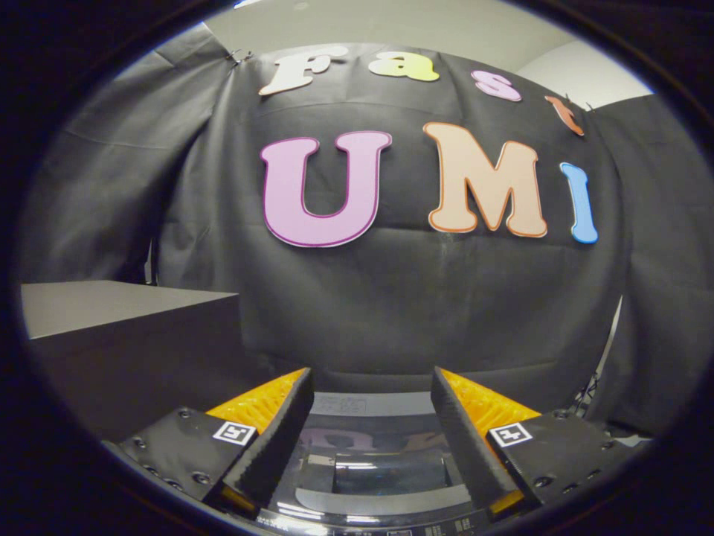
Q: Estimate the camera's range to pixel (379, 238).
A: 19 inches
Q: Please tell me the depth of the booth wall at pixel (420, 305) as seen from the camera.
A: 19 inches
Q: What's the camera depth reading for pixel (358, 176)?
A: 19 inches
Q: Guess how far pixel (451, 370) is from the lens.
A: 19 inches
Q: Camera distance of pixel (238, 261)?
A: 21 inches
